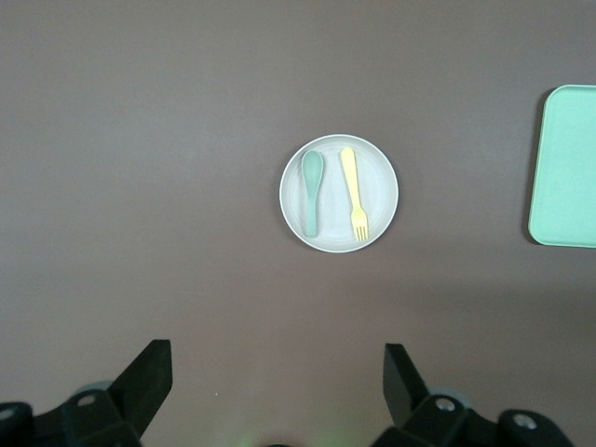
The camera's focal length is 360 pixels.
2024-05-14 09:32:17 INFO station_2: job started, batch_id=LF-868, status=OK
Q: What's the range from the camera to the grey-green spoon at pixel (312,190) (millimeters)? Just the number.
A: 624
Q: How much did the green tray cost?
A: I can't tell its price from the photo.
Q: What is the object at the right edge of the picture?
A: A light green rectangular tray
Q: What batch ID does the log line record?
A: The log line records batch ID LF-868.
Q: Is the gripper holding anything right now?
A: No, nothing
